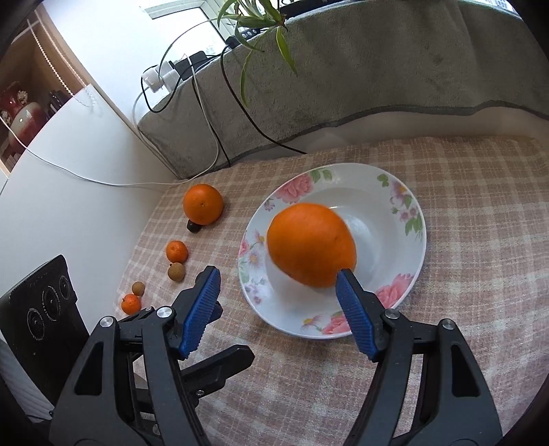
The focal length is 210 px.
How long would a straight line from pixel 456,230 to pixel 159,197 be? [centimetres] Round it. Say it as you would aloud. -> Sixty-one centimetres.
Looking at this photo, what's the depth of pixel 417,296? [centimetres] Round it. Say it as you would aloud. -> Fourteen centimetres.
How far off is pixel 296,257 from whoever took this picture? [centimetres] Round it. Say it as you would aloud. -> Fourteen centimetres.
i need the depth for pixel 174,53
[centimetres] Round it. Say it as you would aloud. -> Fifty-one centimetres.
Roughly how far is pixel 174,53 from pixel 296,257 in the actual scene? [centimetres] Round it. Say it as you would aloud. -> Seventy-nine centimetres.
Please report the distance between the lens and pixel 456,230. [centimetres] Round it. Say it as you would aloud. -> Fifteen centimetres.
